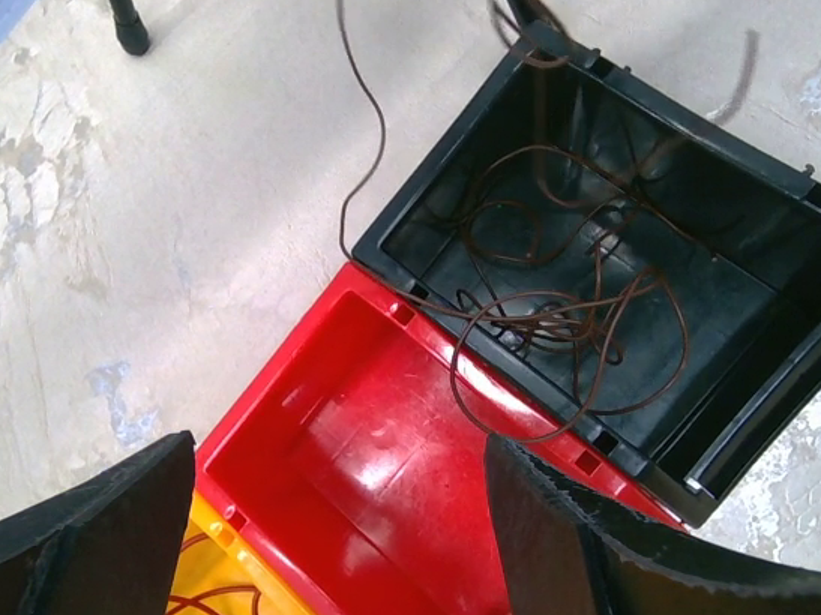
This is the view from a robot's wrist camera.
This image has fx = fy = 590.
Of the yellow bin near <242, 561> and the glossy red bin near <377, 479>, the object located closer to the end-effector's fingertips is the yellow bin.
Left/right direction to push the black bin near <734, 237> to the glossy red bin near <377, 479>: left.
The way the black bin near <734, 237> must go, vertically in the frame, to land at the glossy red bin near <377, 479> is down.
